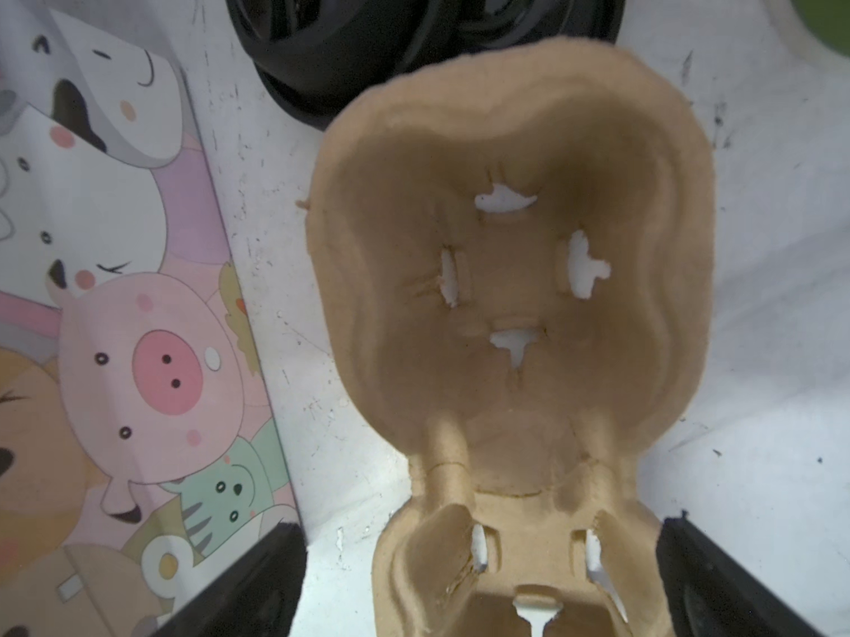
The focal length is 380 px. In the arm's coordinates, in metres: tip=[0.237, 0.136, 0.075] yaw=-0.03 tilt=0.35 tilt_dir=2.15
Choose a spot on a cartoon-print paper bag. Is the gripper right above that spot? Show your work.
Cartoon-print paper bag: at (120, 481)
Spot straight below the gripper: (511, 429)
Error right in the picture ≈ -0.114 m
Error up in the picture ≈ 0.001 m
Picture right, in the arm's axes = (cos(yaw), sin(yaw)) = (cos(-0.03), sin(-0.03)) = (1.000, -0.030)
Picture up, in the arm's axes = (-sin(yaw), cos(yaw)) = (0.030, 1.000)
Move = error right * picture right + error up * picture up = -0.114 * (1.000, -0.030) + 0.001 * (0.030, 1.000) = (-0.114, 0.004) m
Goal = tip + move = (0.237, 0.136) + (-0.114, 0.004) = (0.123, 0.140) m
Distance to move = sqrt((-0.114)^2 + 0.004^2) = 0.114 m
Lined up (within 0.02 m)? 0.114 >= 0.02, so no
